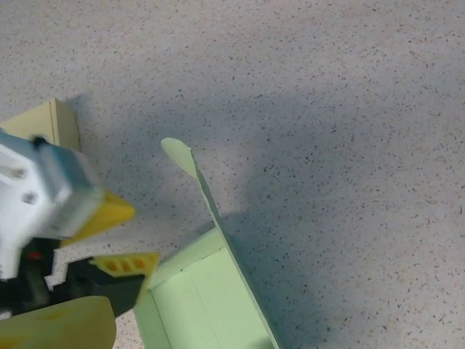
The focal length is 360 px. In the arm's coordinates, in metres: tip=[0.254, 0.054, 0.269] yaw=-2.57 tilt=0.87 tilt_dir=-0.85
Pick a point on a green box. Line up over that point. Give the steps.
Green box: at (212, 344)
Spot straight below the gripper: (341, 326)
Gap right in the image: about -0.124 m
Gap up in the image: about -0.015 m
Image right, in the arm's axes = (cos(yaw), sin(yaw)) = (cos(-2.57), sin(-2.57)) = (-0.841, -0.541)
Image up, in the arm's axes = (-sin(yaw), cos(yaw)) = (0.541, -0.841)
Move = gap right * image right + gap up * image up = -0.124 * (-0.841, -0.541) + (-0.015) * (0.541, -0.841) = (0.096, 0.080) m
New position = tip + move = (0.254, 0.054) + (0.096, 0.080) = (0.350, 0.134) m
Distance to move = sqrt(0.096^2 + 0.080^2) = 0.125 m
Lined up before moving (within 0.02 m)? 0.125 >= 0.02, so no
